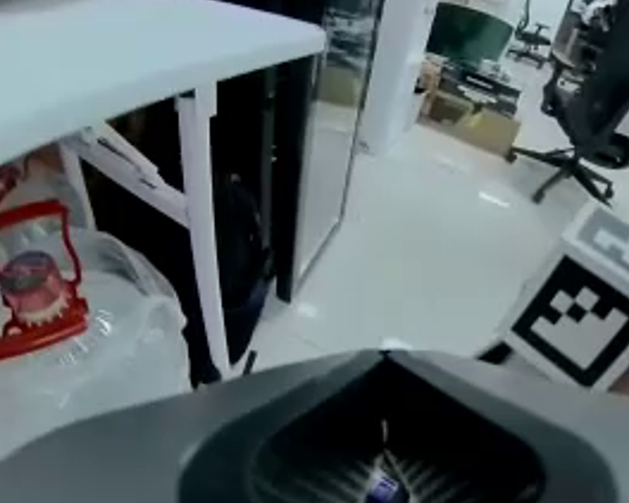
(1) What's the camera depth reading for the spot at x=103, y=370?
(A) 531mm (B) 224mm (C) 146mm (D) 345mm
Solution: D
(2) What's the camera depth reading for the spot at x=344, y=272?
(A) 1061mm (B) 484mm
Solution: A
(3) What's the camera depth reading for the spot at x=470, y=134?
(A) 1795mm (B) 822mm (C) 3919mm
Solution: A
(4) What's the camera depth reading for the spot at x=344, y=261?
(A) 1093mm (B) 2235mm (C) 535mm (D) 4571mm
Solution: A
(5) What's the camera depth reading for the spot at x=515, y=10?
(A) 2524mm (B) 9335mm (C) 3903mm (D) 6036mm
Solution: C
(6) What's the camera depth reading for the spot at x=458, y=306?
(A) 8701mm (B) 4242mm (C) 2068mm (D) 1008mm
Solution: D
